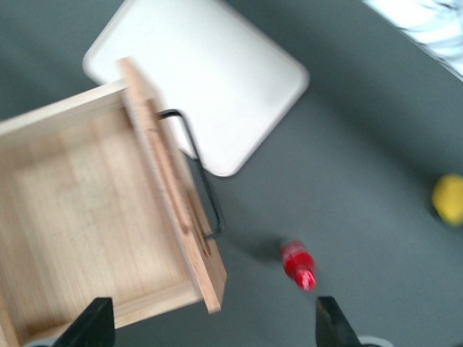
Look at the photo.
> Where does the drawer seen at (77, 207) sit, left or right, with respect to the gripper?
Left
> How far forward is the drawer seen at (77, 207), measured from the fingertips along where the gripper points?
26.2 cm
